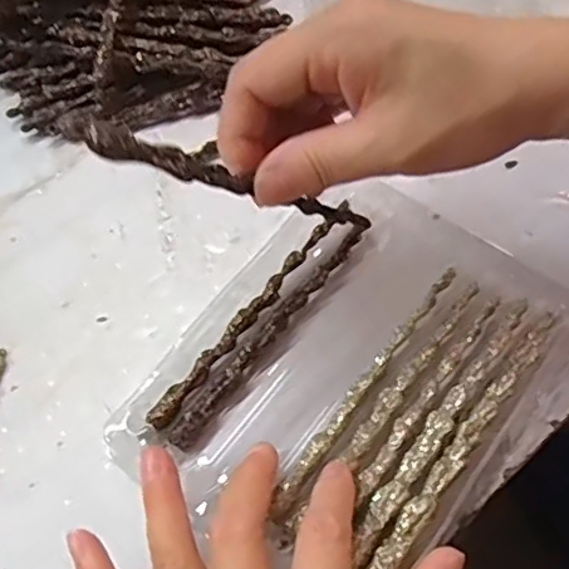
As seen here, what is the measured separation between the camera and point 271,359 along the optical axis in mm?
337

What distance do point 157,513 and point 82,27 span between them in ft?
0.916

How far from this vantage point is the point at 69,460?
0.315m

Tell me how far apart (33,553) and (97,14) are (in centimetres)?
28.9

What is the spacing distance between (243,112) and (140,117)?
16.4 cm

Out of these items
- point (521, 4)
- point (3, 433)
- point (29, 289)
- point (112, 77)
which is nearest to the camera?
point (3, 433)

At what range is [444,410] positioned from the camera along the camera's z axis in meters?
0.302

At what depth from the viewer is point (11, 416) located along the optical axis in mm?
326

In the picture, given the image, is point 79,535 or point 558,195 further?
point 558,195

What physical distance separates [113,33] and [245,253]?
14.8 cm

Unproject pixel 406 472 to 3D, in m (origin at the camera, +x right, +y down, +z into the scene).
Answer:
(0.051, 0.078, 0.289)

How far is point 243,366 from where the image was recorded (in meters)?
0.327

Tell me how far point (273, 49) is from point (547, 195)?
197mm

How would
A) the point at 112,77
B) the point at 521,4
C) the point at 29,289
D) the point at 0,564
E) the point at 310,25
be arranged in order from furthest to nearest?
1. the point at 521,4
2. the point at 112,77
3. the point at 29,289
4. the point at 0,564
5. the point at 310,25

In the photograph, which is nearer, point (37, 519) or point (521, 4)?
point (37, 519)

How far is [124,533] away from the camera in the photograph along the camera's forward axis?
299 mm

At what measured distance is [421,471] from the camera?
0.944 ft

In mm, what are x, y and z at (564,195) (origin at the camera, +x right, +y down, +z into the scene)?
(152, -48, 383)

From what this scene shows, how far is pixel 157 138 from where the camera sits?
1.340 feet

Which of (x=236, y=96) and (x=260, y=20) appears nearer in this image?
(x=236, y=96)

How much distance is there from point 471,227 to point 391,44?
15.4 cm

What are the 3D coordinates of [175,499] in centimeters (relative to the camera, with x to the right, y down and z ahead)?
(-4.3, 8.4, 27.5)

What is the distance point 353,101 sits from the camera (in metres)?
0.260
